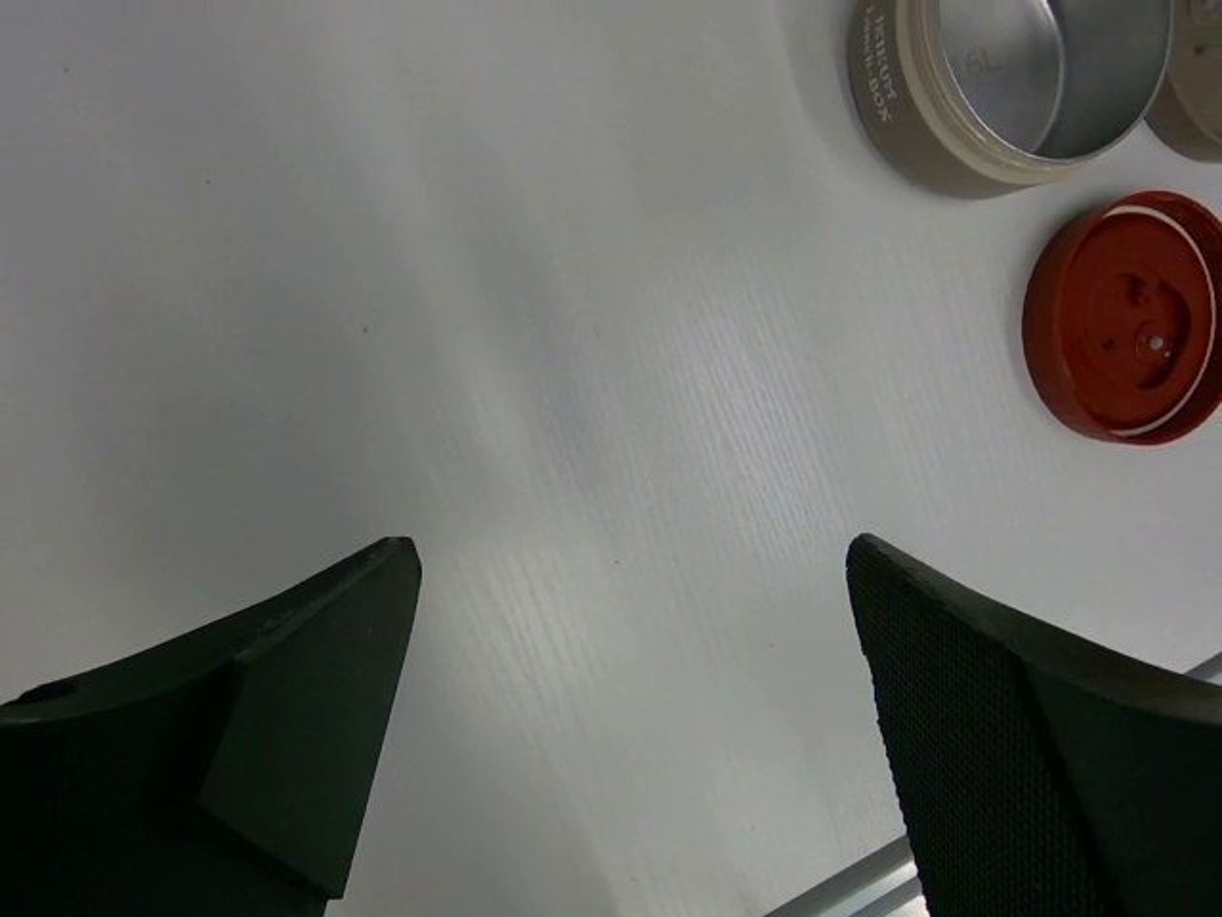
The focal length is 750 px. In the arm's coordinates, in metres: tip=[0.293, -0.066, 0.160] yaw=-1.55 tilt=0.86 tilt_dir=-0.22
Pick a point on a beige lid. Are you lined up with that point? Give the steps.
Beige lid: pixel (1186, 115)
Where the gripper would land, going straight down: (532, 494)
Offset right in the image ≈ 0.306 m
Offset up in the image ≈ 0.169 m
Image right, in the arm's axes = (cos(yaw), sin(yaw)) = (cos(-1.55), sin(-1.55)) = (0.021, -1.000)
Image up, in the arm's axes = (-sin(yaw), cos(yaw)) = (1.000, 0.021)
Move = offset right × image right + offset up × image up = 0.306 × (0.021, -1.000) + 0.169 × (1.000, 0.021) = (0.175, -0.302) m
Target = tip + move = (0.293, -0.066) + (0.175, -0.302) = (0.468, -0.368) m
Length of the move = √(0.175² + (-0.302)²) = 0.349 m
Lined up (within 0.02 m)? 0.349 ≥ 0.02, so no
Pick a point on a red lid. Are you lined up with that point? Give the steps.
Red lid: pixel (1121, 335)
Where the gripper would land, going straight down: (532, 494)
Offset right in the image ≈ 0.283 m
Offset up in the image ≈ 0.068 m
Image right, in the arm's axes = (cos(yaw), sin(yaw)) = (cos(-1.55), sin(-1.55)) = (0.021, -1.000)
Image up, in the arm's axes = (-sin(yaw), cos(yaw)) = (1.000, 0.021)
Move = offset right × image right + offset up × image up = 0.283 × (0.021, -1.000) + 0.068 × (1.000, 0.021) = (0.074, -0.282) m
Target = tip + move = (0.293, -0.066) + (0.074, -0.282) = (0.367, -0.348) m
Length of the move = √(0.074² + (-0.282)²) = 0.292 m
Lined up (within 0.02 m)? 0.292 ≥ 0.02, so no
